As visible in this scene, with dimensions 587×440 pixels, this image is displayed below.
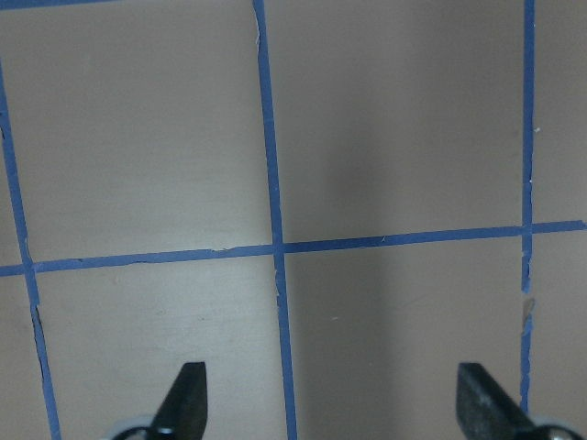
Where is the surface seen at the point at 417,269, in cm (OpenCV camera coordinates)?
(11.9, 4.7, 41.6)

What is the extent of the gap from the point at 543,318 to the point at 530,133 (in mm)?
184

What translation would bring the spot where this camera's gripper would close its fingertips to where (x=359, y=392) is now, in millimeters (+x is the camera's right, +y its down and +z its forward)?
(52, 117, 272)

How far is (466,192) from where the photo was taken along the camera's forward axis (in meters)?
0.406

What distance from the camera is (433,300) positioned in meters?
0.420

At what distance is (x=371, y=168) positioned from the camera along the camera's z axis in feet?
1.316

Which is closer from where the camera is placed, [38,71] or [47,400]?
[38,71]

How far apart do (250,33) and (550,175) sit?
12.24 inches

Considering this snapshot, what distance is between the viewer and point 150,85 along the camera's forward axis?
38.7cm

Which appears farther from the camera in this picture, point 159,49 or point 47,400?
point 47,400

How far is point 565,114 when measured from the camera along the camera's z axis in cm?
39.7

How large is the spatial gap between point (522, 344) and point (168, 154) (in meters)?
0.395

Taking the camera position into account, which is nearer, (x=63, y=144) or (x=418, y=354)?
(x=63, y=144)

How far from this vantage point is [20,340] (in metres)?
0.418

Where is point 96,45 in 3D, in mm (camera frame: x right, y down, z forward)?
(-179, -158, 381)

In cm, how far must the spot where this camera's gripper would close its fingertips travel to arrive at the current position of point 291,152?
26.8

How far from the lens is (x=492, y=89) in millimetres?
393

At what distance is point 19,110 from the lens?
38.8cm

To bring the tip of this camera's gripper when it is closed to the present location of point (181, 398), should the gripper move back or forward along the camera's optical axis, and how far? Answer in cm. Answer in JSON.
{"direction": "back", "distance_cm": 3.9}

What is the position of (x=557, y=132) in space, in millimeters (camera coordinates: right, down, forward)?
(246, -84, 400)

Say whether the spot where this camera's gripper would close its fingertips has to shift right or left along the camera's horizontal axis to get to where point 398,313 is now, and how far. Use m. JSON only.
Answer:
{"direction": "right", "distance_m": 0.089}

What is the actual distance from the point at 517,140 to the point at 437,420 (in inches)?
11.44

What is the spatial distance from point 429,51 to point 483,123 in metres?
0.083

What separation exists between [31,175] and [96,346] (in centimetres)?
17.6

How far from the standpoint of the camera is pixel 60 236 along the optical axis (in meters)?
0.404
